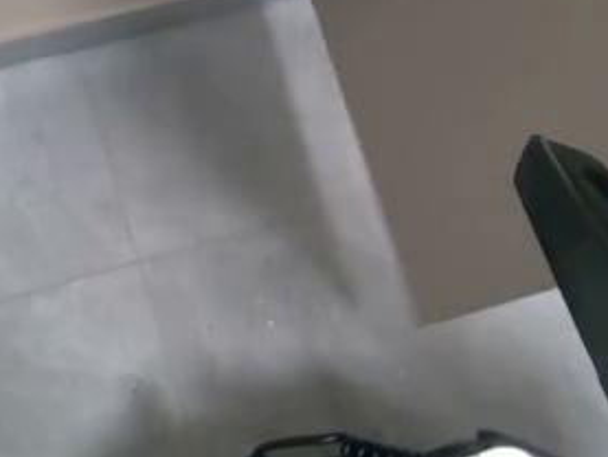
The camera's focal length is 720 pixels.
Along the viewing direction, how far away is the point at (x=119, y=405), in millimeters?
730 mm
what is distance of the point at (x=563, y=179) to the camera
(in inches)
5.0 in
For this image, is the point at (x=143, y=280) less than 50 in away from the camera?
yep
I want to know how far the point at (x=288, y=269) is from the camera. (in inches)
32.0 in
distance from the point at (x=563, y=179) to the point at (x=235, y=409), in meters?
0.668 m
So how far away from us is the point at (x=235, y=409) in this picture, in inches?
29.7 in
